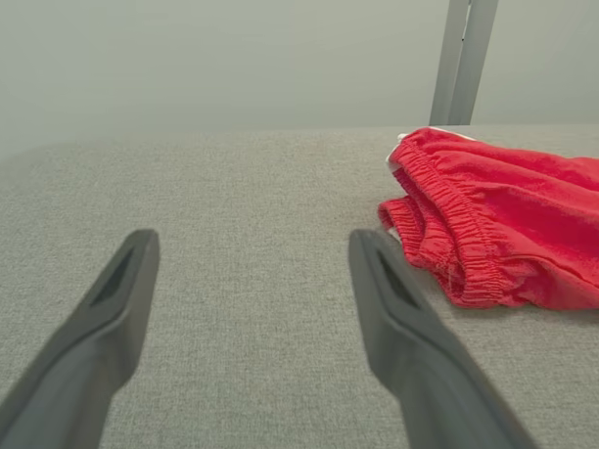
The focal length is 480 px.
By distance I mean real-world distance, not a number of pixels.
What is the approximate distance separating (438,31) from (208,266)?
64.3 centimetres

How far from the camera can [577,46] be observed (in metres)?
0.82

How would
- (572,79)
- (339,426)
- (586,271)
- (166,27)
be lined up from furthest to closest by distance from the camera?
(572,79) > (166,27) > (586,271) > (339,426)

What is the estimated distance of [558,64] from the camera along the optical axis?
833 millimetres

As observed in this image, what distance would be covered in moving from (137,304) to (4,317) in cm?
23.9

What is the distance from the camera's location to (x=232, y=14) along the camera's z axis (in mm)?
729

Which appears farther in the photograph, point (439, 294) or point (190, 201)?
point (190, 201)

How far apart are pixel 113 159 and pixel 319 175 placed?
205mm

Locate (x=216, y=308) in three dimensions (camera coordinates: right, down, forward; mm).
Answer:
(-48, 50, 278)

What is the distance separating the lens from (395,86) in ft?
2.70

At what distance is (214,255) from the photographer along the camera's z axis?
1.040ft

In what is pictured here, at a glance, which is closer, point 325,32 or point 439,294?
point 439,294

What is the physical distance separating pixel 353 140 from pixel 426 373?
43.0 centimetres

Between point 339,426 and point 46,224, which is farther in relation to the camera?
point 46,224

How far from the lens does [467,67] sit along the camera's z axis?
819 mm

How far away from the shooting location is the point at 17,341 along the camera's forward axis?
25.2 cm

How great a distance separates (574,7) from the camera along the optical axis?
784 millimetres

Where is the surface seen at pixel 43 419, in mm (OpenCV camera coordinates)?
(-33, 25, 58)

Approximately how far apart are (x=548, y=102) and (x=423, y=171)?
0.68 meters

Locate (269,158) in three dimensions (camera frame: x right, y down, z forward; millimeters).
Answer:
(-28, -61, 445)

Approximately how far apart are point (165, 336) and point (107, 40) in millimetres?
629

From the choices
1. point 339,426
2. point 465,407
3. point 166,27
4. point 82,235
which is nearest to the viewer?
point 465,407

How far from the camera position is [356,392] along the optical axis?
9.44 inches
